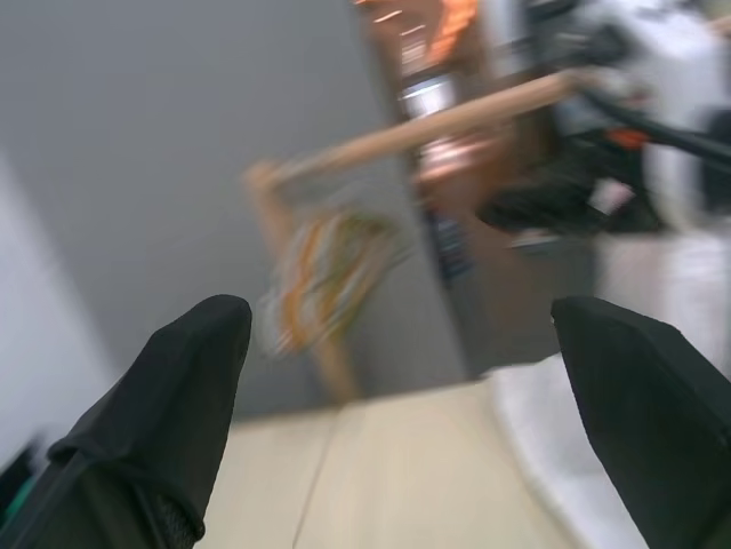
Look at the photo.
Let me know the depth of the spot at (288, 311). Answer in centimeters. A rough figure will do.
49
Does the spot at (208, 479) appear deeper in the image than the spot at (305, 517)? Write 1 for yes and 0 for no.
0
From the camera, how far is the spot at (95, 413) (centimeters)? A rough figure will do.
6
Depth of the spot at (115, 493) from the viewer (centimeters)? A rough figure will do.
6
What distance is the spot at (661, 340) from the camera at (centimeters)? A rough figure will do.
7
